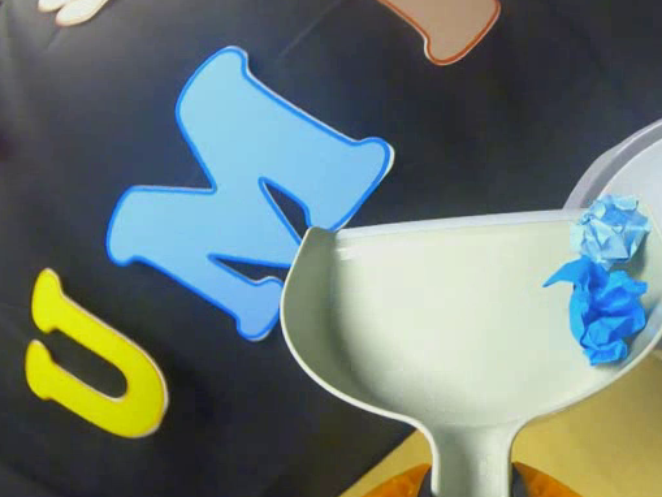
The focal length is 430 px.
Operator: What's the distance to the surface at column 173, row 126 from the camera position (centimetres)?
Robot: 48 centimetres
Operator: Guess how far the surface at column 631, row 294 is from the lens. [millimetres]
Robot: 124 millimetres
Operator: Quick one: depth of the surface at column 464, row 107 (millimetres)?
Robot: 461 millimetres
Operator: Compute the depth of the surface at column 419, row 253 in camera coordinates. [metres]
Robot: 0.18 metres
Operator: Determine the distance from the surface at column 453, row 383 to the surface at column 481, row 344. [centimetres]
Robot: 2 centimetres
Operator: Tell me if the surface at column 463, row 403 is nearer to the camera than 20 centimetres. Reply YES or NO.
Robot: YES
